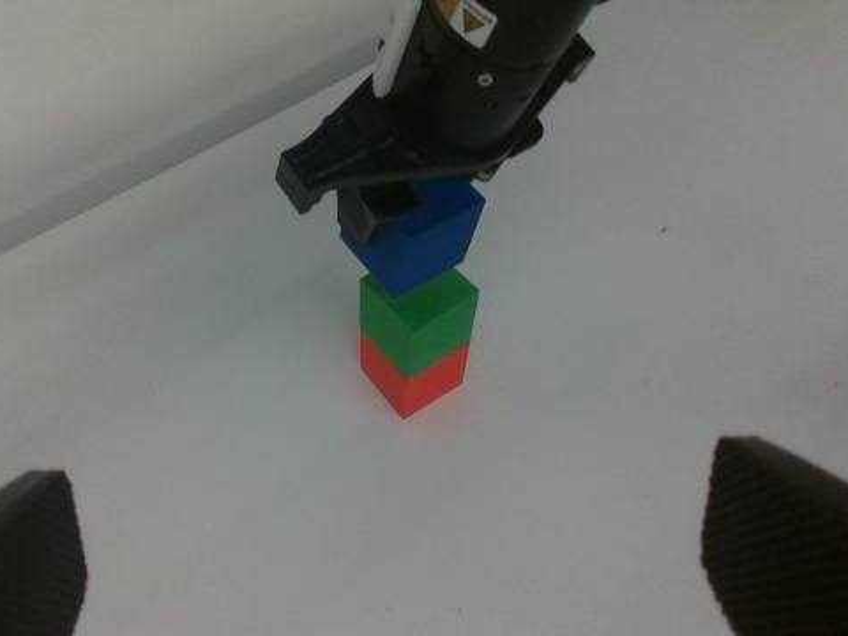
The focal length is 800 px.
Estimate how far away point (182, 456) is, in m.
0.498
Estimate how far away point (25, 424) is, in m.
0.514
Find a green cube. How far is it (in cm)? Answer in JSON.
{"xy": [417, 325], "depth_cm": 44.1}
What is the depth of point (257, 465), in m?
0.493
